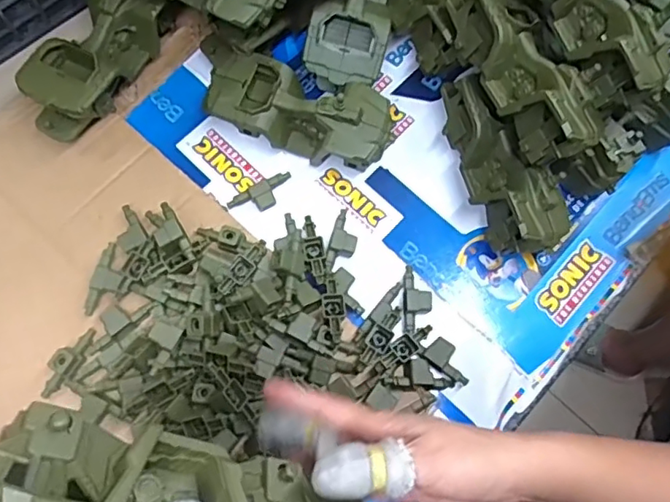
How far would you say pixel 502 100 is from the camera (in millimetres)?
506

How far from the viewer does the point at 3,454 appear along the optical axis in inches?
9.08

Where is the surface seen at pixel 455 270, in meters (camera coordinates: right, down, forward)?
(0.118, 0.019, 0.561)

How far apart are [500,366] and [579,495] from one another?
23.5 centimetres

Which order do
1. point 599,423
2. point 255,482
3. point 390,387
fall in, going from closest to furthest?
1. point 255,482
2. point 390,387
3. point 599,423

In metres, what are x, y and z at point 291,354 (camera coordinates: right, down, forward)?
(-0.038, 0.090, 0.502)

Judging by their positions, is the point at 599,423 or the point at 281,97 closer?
the point at 281,97

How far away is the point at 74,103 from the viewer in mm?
516

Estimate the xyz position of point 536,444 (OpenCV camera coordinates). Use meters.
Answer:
(0.106, 0.103, 0.305)

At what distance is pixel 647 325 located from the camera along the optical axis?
112.5 centimetres

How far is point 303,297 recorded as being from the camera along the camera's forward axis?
51.9 cm

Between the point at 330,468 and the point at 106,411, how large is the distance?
296 millimetres

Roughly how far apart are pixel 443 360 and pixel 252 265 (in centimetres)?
19.4

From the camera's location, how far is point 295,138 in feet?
1.91

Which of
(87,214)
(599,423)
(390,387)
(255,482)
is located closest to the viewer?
(255,482)

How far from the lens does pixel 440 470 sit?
290 millimetres

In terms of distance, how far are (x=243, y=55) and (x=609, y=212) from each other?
39.6 centimetres

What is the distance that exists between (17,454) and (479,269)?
1.412ft

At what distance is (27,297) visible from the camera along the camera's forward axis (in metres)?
0.54

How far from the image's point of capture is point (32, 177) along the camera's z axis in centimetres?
56.4

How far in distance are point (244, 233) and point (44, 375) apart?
0.729 feet

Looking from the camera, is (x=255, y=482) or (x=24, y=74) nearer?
(x=255, y=482)
